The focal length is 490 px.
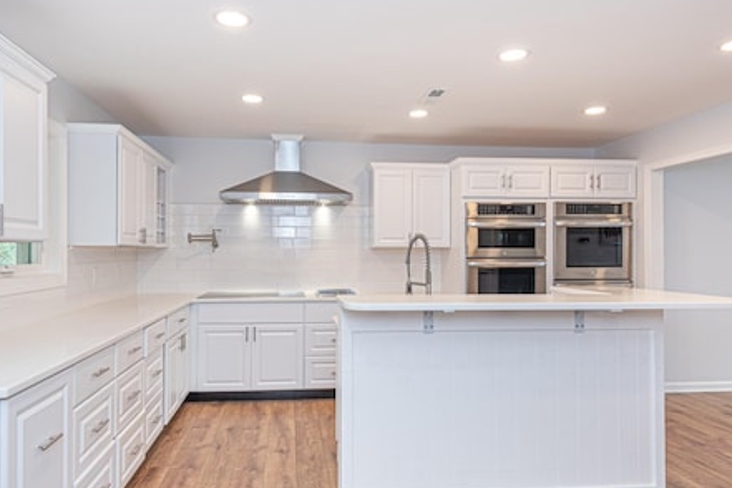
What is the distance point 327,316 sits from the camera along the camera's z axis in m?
4.18

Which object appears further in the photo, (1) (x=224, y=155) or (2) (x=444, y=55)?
(1) (x=224, y=155)

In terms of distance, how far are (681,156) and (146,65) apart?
3977 millimetres

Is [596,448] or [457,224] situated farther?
[457,224]

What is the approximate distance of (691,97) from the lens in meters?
3.48

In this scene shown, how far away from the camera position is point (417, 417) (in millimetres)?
2392

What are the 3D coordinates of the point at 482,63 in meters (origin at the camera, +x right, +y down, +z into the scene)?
(0.65, -1.02, 2.81)

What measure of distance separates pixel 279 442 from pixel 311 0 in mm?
2644

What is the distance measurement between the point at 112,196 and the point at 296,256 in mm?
1882

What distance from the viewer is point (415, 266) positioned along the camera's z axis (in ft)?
16.2

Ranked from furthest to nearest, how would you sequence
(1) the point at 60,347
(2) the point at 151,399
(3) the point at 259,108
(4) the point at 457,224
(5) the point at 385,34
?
(4) the point at 457,224 → (3) the point at 259,108 → (2) the point at 151,399 → (5) the point at 385,34 → (1) the point at 60,347

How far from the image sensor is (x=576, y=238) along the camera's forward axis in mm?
4401

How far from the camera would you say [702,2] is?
2.13m

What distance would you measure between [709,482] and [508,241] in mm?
2195

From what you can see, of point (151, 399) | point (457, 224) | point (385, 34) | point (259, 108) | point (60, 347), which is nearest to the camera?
point (60, 347)

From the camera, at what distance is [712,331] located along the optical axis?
447cm

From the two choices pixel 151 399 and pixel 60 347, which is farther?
pixel 151 399

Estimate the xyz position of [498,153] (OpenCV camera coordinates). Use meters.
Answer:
(1.37, -0.94, 5.17)

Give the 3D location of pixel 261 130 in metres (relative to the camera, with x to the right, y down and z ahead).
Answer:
(-0.93, -1.00, 4.30)

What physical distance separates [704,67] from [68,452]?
3713 mm

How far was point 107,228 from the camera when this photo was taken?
3.19m

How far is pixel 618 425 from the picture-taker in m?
2.52

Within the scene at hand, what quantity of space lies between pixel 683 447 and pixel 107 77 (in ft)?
14.2
